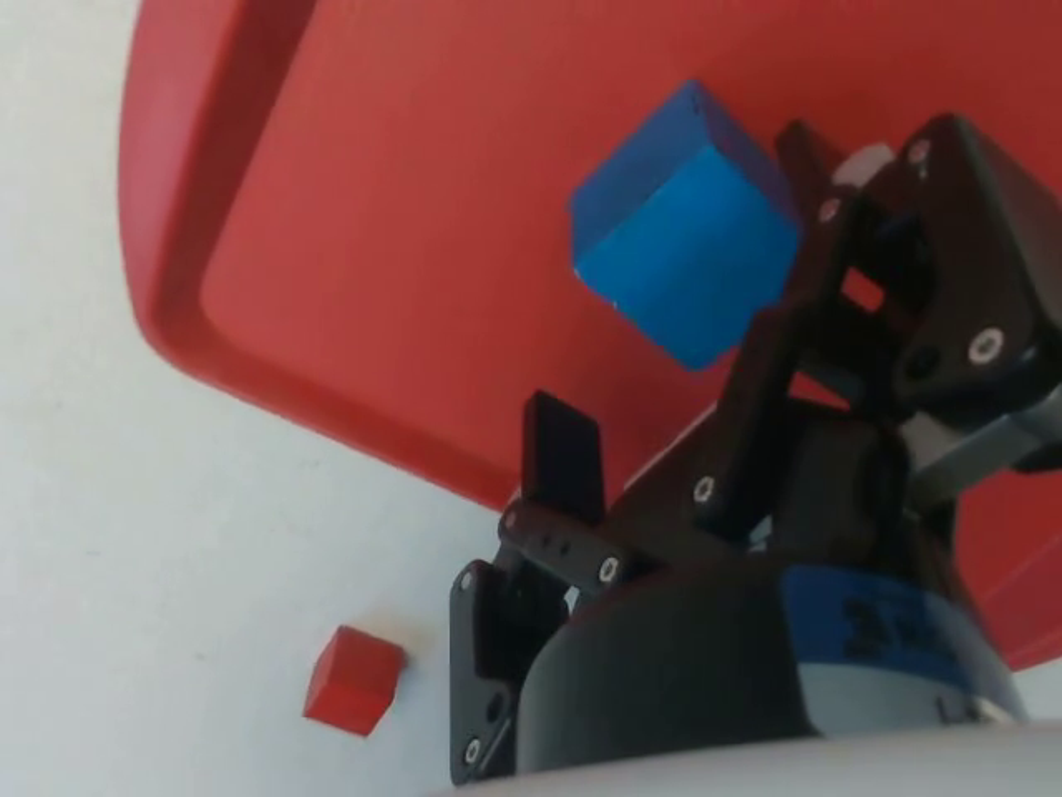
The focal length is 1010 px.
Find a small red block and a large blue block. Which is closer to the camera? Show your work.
Small red block: pixel (359, 664), depth ≈ 42.0 cm
Large blue block: pixel (684, 220), depth ≈ 25.6 cm
Comparison: 25.6 < 42.0
Answer: large blue block
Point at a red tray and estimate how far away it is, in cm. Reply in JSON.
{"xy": [352, 173], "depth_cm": 30.4}
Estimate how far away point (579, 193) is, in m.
0.30
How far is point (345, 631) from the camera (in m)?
0.43
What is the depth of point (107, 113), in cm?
29.7
